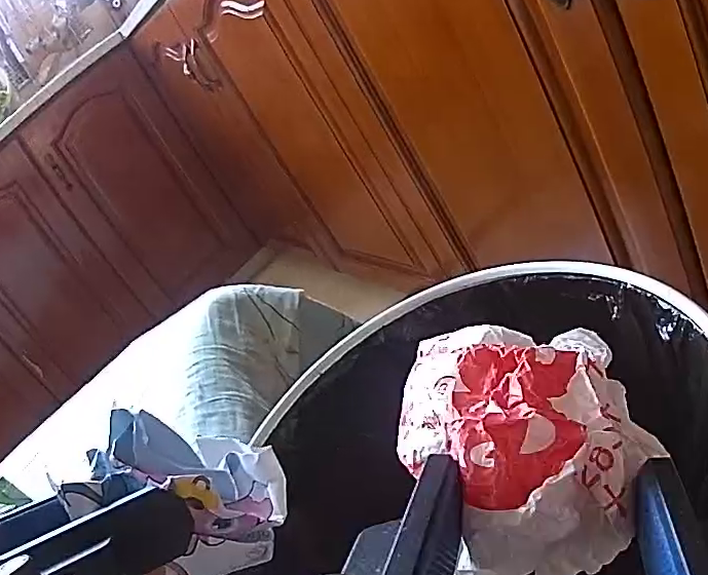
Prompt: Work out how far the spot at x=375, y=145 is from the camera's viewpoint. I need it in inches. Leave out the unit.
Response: 32.2

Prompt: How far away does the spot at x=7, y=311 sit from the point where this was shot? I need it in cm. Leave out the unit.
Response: 143.4

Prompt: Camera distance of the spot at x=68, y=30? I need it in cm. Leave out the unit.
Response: 166.4

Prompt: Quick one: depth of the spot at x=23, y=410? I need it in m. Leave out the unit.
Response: 1.484

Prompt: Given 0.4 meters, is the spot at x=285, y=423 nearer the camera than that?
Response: yes

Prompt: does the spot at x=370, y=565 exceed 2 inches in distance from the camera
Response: yes

